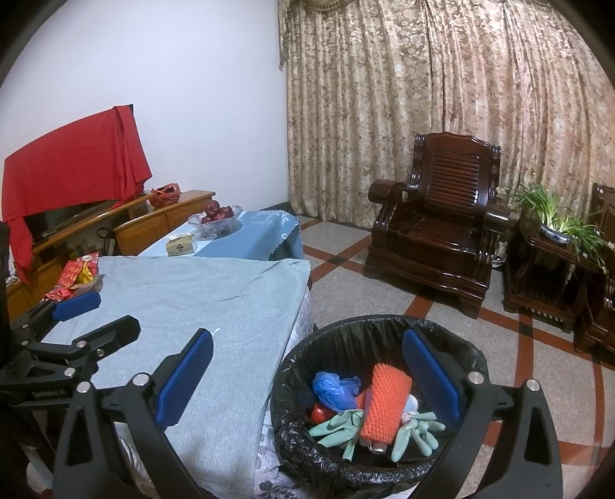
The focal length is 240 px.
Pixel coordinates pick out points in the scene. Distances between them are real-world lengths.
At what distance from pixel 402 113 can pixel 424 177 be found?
0.637 meters

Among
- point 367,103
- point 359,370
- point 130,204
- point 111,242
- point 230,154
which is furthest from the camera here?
point 230,154

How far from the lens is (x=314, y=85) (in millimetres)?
2030

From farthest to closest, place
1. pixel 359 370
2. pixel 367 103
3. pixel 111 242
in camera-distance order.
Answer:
pixel 367 103 → pixel 111 242 → pixel 359 370

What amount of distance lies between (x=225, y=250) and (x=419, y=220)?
1299 millimetres

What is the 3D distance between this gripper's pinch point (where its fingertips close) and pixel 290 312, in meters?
0.381

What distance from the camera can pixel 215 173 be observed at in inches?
79.88

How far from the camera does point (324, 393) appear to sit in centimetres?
36.0

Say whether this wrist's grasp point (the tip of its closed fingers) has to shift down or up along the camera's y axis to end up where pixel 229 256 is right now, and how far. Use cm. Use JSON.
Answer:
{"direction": "up", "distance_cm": 5.5}

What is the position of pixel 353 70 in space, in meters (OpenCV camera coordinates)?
(0.438, -1.864, 1.707)

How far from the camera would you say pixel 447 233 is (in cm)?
128.1

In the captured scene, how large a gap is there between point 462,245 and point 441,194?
0.579m

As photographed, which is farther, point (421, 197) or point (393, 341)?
point (421, 197)

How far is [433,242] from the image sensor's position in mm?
1163

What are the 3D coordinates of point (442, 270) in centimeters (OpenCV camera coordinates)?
(74.7, 4.9, 116.4)

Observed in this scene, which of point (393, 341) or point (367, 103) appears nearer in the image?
point (393, 341)

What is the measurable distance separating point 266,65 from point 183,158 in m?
1.479

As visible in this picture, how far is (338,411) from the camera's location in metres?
0.341

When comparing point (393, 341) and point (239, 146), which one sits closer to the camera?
point (393, 341)

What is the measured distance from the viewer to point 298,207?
111.72 inches

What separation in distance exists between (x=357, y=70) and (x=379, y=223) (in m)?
1.637

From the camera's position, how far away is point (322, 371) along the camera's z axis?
415 mm

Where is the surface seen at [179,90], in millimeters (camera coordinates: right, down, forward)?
(-1120, -1497, 1422)

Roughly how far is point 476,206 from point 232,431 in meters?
1.804

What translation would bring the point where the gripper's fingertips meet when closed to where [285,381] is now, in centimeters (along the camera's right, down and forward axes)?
(-3.6, 14.8, 20.2)

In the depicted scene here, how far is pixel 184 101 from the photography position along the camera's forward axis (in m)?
1.508

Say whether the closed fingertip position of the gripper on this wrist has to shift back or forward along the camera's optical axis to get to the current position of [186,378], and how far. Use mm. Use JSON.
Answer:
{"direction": "back", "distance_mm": 49}
